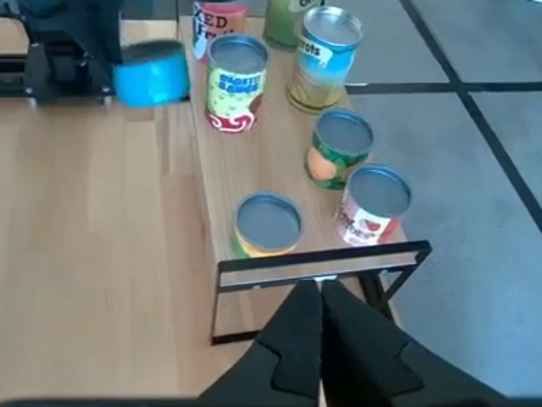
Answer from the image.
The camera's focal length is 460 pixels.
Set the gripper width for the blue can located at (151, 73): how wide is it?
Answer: That'd be about 58 mm.
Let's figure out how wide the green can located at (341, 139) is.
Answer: Best guess: 57 mm.
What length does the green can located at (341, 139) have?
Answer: It measures roughly 84 mm.
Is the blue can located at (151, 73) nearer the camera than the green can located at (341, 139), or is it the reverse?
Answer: Closer: the blue can
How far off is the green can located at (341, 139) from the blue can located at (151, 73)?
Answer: Roughly 198 mm.
